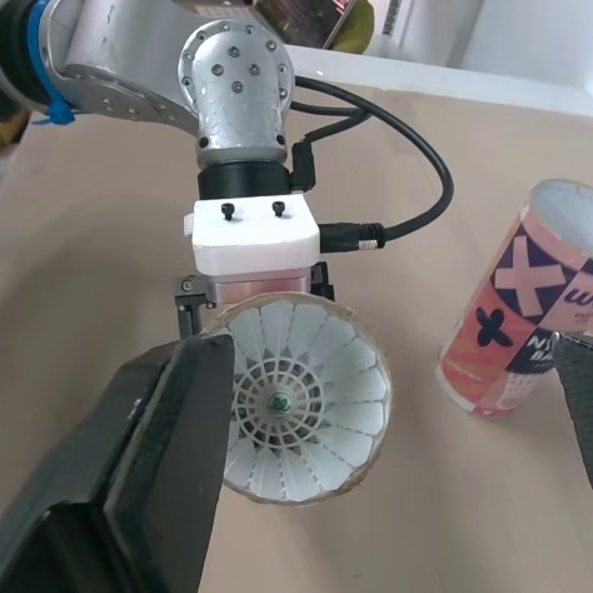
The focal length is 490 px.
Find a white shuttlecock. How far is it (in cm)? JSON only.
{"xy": [312, 388], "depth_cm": 17.2}
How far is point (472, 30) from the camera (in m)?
1.13
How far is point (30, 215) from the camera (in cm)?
36.0
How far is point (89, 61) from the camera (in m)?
0.22
